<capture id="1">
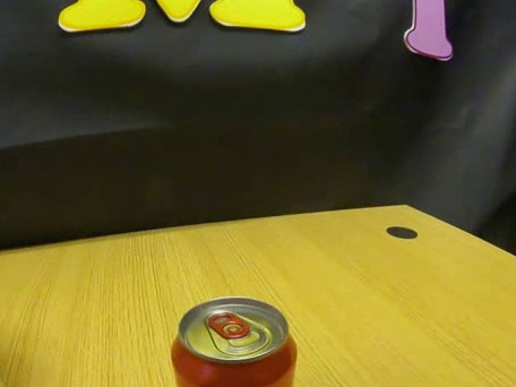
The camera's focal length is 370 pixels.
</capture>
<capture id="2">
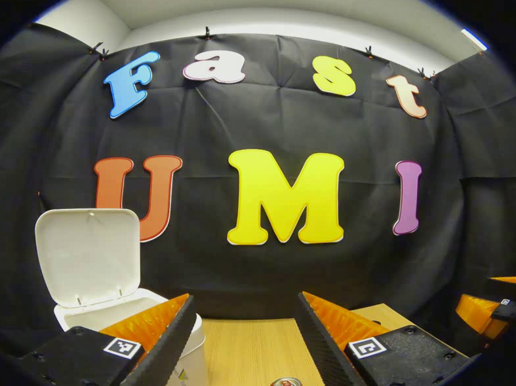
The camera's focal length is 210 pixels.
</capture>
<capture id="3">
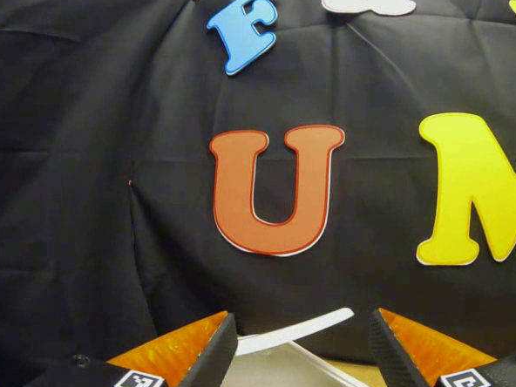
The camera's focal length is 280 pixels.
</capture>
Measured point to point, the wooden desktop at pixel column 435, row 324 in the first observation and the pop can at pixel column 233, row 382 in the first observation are 26 cm apart.
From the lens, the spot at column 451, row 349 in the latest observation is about 8 cm away.
